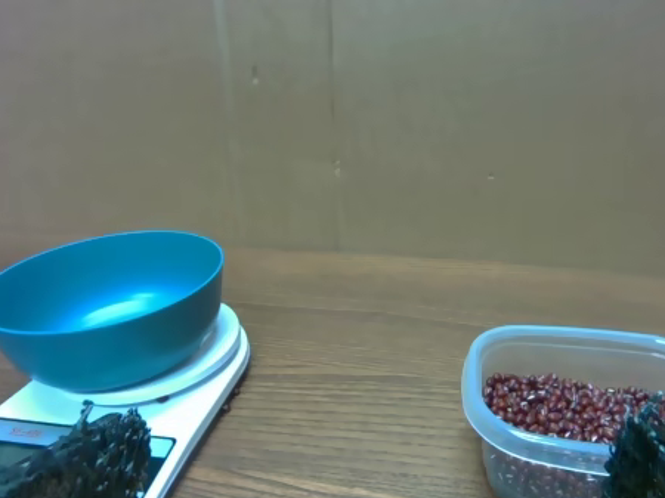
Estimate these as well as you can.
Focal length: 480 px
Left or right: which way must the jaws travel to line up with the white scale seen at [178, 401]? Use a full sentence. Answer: Relative to the end effector, the white scale falls on the left.
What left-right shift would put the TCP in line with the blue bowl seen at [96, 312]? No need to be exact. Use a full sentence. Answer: To be in line with the blue bowl, the fingertips should slide 25 cm left.
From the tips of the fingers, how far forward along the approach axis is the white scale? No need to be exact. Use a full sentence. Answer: Along where the gripper points, the separation between its tips and the white scale is 20 cm.
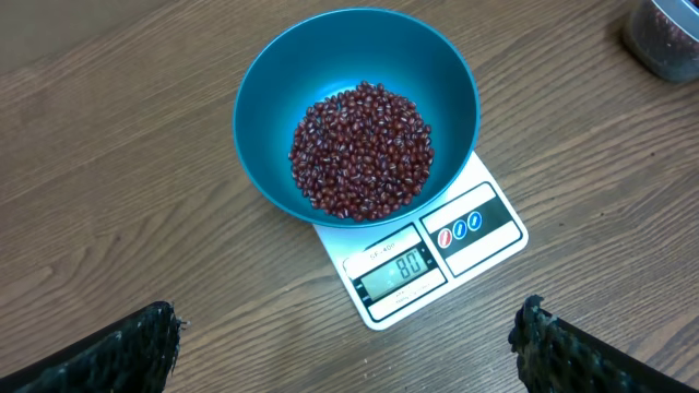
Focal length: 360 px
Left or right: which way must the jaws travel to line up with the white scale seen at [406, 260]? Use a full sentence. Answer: Relative to the end effector, the white scale falls on the right.
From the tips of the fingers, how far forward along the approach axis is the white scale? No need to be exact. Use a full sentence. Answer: Along where the gripper points, the separation between its tips and the white scale is 17 cm.
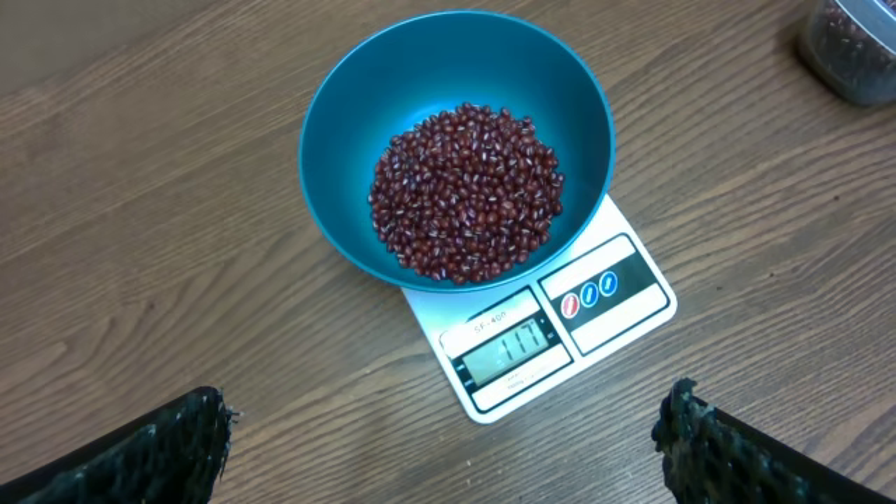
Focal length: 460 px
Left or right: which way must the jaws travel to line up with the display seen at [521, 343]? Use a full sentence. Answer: Relative to the end effector, the display seen at [521, 343] falls on the right.
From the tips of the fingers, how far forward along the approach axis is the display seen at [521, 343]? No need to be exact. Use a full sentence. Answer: Along where the gripper points, the separation between its tips and the display seen at [521, 343] is 16 cm.
